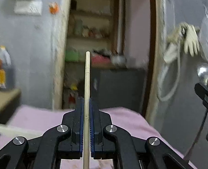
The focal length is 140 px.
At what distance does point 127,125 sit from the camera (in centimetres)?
48.0

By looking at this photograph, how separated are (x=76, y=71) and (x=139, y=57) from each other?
1016 millimetres

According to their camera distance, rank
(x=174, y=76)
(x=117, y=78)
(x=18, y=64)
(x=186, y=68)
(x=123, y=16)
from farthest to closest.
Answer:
(x=123, y=16), (x=117, y=78), (x=174, y=76), (x=186, y=68), (x=18, y=64)

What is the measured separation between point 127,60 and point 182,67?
1.05 metres

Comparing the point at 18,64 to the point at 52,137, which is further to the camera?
the point at 18,64

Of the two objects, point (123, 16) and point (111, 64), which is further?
point (123, 16)

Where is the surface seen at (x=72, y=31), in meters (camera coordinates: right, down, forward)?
(-0.465, -0.798, 1.975)

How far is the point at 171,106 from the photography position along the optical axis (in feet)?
3.31

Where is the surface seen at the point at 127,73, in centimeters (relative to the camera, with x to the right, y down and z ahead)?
(22.2, -9.9, 133.6)

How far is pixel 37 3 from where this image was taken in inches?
26.08

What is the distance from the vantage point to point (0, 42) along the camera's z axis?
646mm

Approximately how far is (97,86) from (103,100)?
0.14 m

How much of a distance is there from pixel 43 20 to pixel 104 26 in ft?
5.26

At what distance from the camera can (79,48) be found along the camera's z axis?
208.6 centimetres

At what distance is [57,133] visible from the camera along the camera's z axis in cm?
7.6

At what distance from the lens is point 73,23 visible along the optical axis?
77.38 inches

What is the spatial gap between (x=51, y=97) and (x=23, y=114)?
0.38 m

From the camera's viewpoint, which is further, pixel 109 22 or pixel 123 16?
pixel 109 22

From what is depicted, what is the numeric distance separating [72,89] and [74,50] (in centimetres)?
58.2

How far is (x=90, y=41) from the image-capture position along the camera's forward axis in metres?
2.12

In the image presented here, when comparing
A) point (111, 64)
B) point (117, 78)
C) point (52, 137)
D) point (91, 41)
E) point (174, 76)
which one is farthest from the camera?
point (91, 41)

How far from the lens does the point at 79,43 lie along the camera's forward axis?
6.813 feet

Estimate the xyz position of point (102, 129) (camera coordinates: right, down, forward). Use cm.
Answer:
(0.0, 2.9, 8.6)
